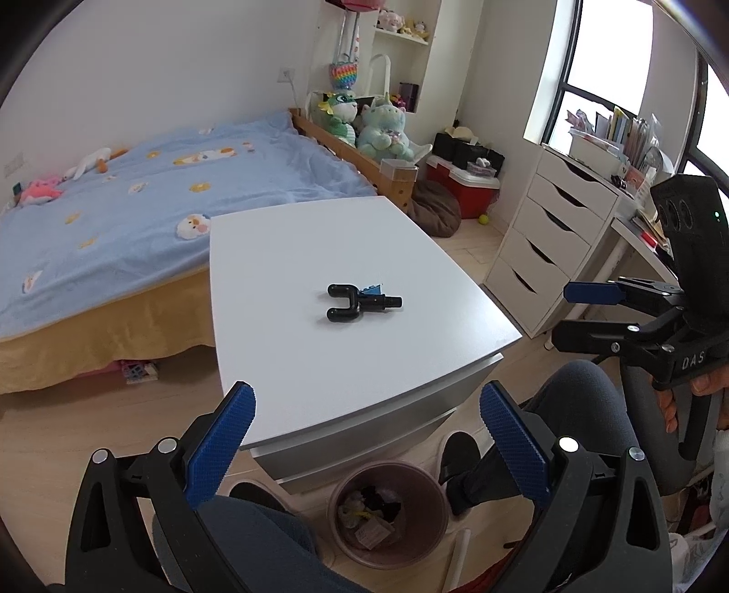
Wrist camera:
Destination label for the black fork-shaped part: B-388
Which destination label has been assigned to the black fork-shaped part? B-388
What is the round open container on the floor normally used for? It is normally used for collecting rubbish.
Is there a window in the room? Yes, there is a window in the room.
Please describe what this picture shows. The picture shows a bedroom in which a black fork-shaped object and a small blue item lie on a white surface, with a bed, soft toys and a set of drawers behind them and gripper jaws in the foreground.
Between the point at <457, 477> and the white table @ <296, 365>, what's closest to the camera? white table @ <296, 365>
